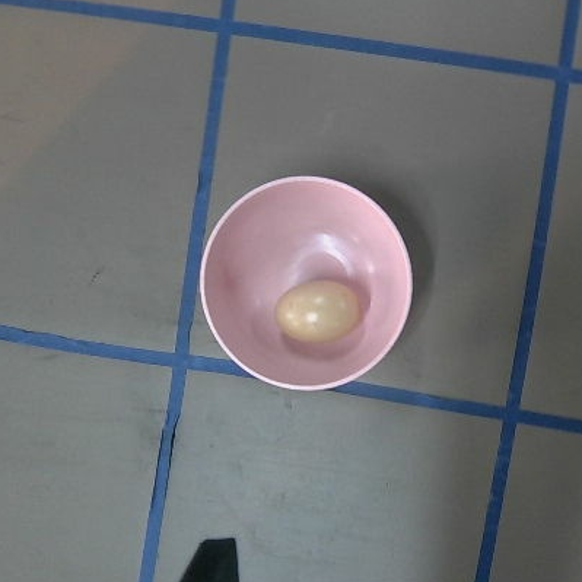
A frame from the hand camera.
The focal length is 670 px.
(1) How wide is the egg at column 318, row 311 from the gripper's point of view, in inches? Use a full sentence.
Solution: From the image, the width of the egg at column 318, row 311 is estimated at 2.2 in.
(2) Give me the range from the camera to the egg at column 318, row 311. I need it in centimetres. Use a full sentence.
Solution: Along the camera's viewing axis, the egg at column 318, row 311 is 45.0 cm out.
